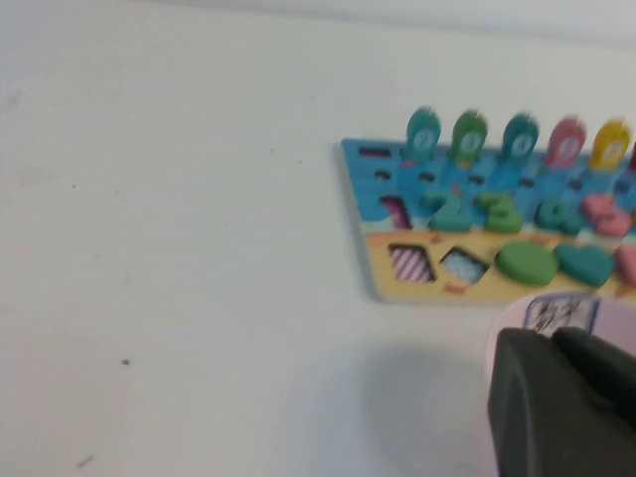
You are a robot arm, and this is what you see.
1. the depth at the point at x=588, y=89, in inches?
24.6 inches.
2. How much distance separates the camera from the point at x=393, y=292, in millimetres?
336 millimetres.
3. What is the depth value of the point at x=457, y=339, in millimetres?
323 millimetres.
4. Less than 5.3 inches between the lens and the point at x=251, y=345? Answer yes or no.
No.
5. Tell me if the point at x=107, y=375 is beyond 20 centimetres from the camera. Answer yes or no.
Yes.
